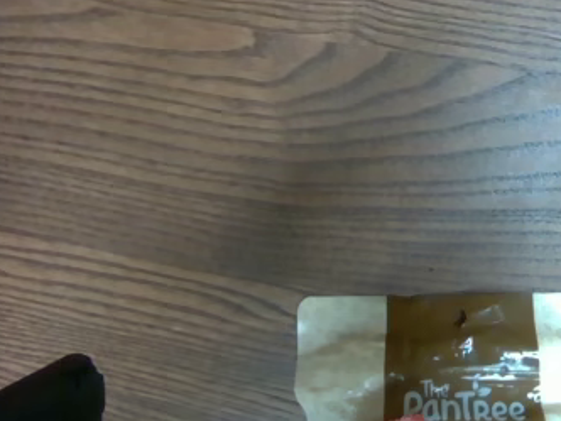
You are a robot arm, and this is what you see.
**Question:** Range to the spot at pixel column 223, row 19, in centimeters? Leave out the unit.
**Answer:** 27.5

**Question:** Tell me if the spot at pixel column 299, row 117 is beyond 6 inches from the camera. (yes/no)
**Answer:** Yes

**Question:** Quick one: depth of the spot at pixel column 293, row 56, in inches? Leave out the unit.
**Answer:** 10.5

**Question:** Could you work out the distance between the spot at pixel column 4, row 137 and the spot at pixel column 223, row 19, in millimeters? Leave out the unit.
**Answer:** 134

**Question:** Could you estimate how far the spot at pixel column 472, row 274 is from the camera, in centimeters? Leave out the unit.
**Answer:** 25.0

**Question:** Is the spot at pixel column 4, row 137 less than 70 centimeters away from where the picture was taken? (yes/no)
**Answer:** Yes

